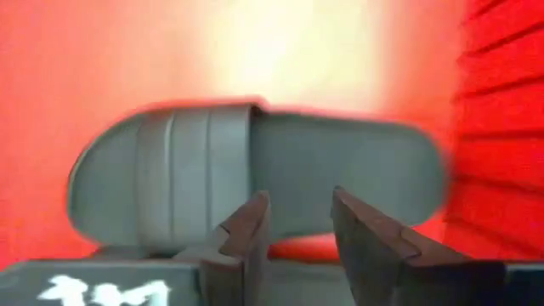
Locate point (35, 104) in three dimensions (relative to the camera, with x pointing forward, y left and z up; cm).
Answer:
(21.3, 18.6, 3.9)

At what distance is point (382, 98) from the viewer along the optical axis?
0.682ft

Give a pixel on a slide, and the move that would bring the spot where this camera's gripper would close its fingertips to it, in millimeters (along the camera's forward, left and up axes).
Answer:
(170,170), offset (49, 70, 9)

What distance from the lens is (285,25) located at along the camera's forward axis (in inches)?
8.23

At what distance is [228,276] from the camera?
0.152ft

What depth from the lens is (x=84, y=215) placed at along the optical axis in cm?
19.0

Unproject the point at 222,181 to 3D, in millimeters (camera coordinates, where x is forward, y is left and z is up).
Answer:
(156, 29, -15)

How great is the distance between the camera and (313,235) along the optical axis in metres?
0.190

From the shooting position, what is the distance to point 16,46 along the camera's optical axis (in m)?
0.212

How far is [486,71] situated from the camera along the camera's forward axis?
0.577 ft

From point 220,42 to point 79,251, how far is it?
196 mm

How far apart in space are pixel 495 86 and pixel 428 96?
4.3 cm

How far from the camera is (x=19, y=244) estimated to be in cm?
21.2

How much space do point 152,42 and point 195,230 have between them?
0.484ft

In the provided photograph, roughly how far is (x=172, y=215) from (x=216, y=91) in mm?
100

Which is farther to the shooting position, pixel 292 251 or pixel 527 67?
pixel 292 251

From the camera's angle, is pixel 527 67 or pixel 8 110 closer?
pixel 527 67
